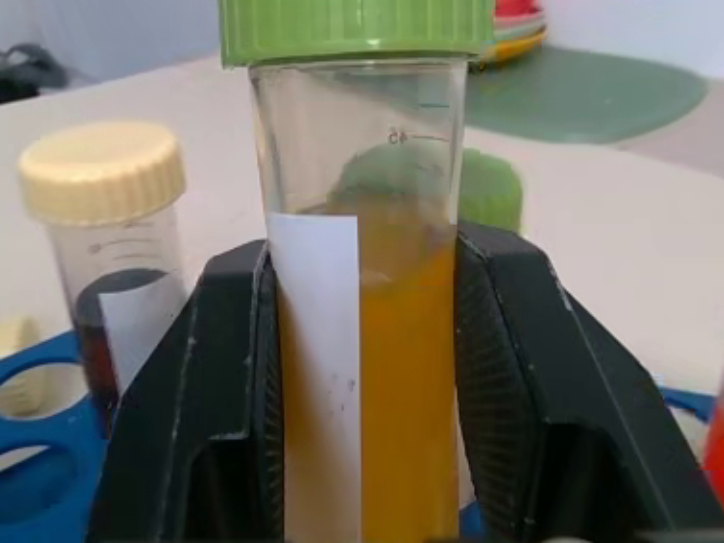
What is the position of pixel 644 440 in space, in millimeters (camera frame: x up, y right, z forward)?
(-15, 24, 68)

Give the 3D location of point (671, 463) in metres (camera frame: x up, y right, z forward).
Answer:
(-0.016, 0.026, 0.068)

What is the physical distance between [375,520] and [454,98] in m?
0.052

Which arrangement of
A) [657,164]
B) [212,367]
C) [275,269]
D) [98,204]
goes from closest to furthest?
[212,367], [275,269], [98,204], [657,164]

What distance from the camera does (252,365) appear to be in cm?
7.1

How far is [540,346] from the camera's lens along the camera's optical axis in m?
0.074

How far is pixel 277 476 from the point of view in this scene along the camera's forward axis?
7.4 centimetres

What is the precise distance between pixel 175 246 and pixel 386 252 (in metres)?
0.093

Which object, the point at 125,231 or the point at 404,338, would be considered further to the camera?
the point at 125,231

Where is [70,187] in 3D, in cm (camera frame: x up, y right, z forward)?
(1.6, -5.5, 13.9)

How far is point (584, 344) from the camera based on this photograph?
0.247 ft

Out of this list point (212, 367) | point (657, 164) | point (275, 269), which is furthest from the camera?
point (657, 164)

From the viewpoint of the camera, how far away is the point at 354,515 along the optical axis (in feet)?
0.310

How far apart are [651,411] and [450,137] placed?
0.037 metres

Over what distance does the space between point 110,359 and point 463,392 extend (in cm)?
10.0

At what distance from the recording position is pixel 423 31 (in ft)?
0.259

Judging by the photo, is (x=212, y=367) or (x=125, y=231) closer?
(x=212, y=367)

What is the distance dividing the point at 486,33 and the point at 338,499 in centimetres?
5.8

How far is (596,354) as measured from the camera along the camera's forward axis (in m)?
0.074

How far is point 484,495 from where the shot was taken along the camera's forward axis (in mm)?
81

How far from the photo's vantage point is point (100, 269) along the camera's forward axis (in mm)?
154
